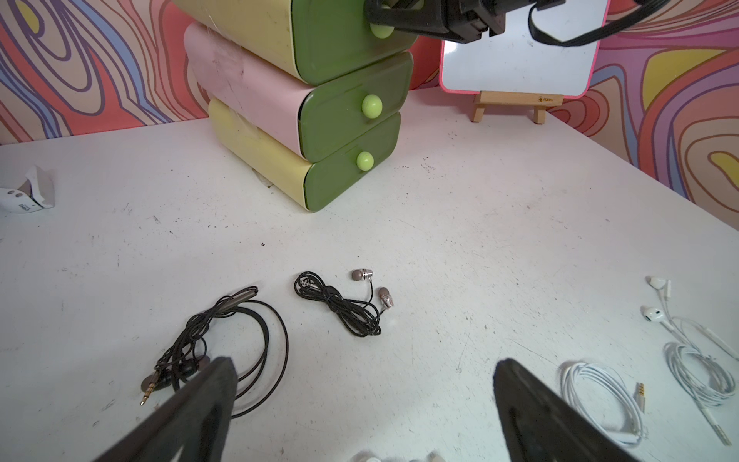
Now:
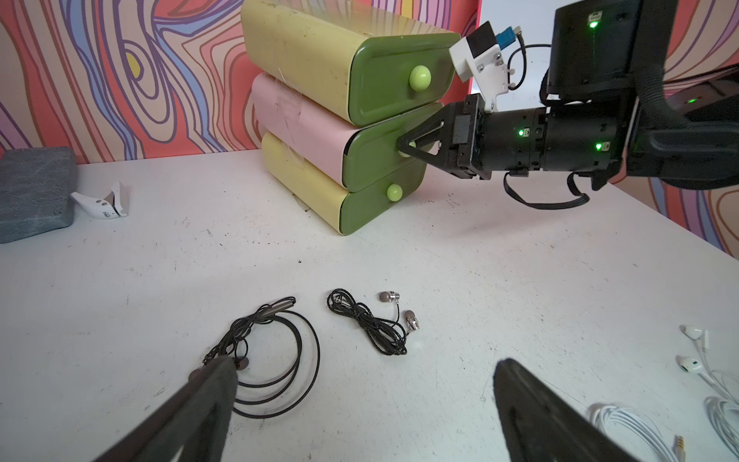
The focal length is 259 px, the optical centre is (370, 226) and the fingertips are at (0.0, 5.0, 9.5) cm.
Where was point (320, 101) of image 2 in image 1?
[262, 54]
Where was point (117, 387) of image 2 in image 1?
[59, 405]
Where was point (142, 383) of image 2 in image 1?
[88, 397]
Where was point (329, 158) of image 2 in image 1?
[283, 125]
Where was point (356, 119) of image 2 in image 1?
[308, 76]
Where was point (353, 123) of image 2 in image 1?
[305, 81]
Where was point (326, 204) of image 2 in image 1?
[288, 178]
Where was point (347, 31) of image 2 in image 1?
out of view
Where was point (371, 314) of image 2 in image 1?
[342, 297]
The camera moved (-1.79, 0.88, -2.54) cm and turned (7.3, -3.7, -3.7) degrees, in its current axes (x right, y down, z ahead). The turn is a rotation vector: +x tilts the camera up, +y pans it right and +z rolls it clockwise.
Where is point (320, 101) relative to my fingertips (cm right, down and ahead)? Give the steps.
In image 1: (262, 54)
Lens distortion: small
Without the rotation = (262, 54) rotated by (-7.3, 3.7, 3.7) degrees = (297, 96)
Shift in x = 297 - 320 = -23 px
Pixels from centre = 297 - 370 = -73 px
Depth = (focal length * move right - pixels from centre * move ahead) / shift = (259 * (-1.79) - (-73) * (-2.54)) / (-23) = (-463.61 - 185.42) / (-23) = -649.03 / (-23) = 28.2 cm
Right of the camera ≈ -5.6 cm
Down from the camera ≈ -12.9 cm
Offset = (right, down, depth) - fingertips = (-5.6, -12.9, 28.2) - (0.0, 5.0, 9.5) = (-5.6, -17.9, 18.7) cm
Between the fingers? no
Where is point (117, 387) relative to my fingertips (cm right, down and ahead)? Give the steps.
In image 1: (59, 405)
Lens distortion: small
Without the rotation = (59, 405) rotated by (-7.3, 3.7, 3.7) degrees = (59, 421)
Shift in x = 59 - 117 = -58 px
Pixels from centre = 59 - 370 = -311 px
Depth = (focal length * move right - pixels from centre * move ahead) / shift = (259 * (-1.79) - (-311) * (-2.54)) / (-58) = (-463.61 - 789.94) / (-58) = -1253.55 / (-58) = 21.6 cm
Right of the camera ≈ -21.2 cm
Down from the camera ≈ 12.6 cm
Offset = (right, down, depth) - fingertips = (-21.2, 12.6, 21.6) - (0.0, 5.0, 9.5) = (-21.2, 7.6, 12.1) cm
Between the fingers? no
